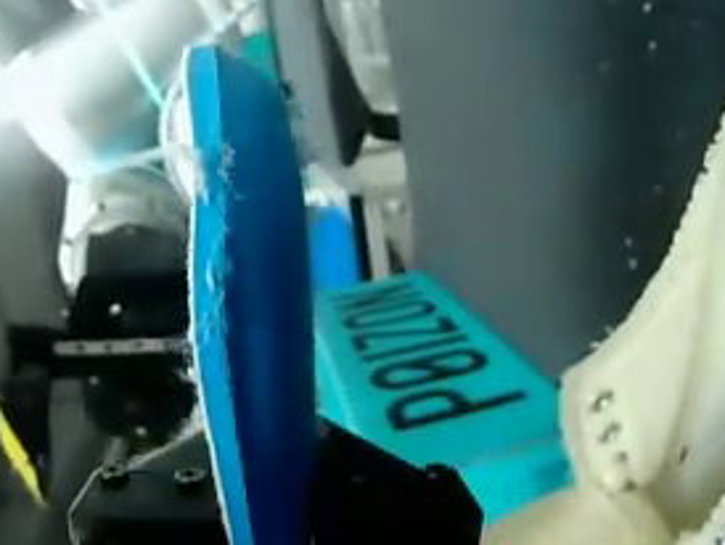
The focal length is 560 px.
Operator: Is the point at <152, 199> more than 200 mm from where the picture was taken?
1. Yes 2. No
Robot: 1.
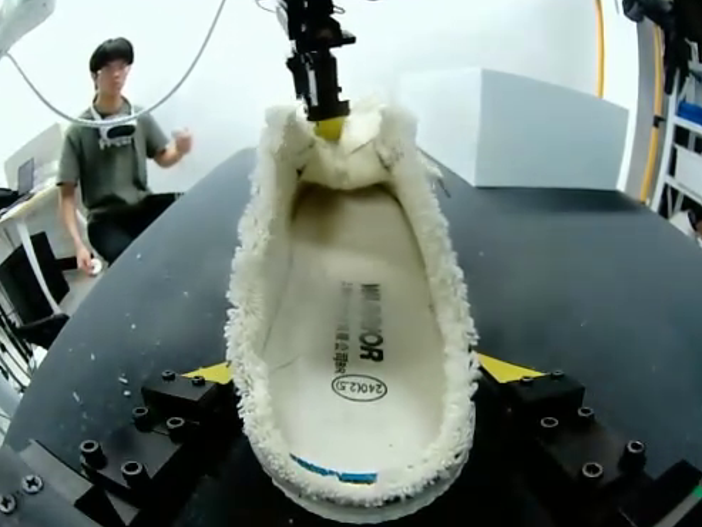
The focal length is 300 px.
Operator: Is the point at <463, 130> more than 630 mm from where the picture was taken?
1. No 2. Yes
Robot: 1.
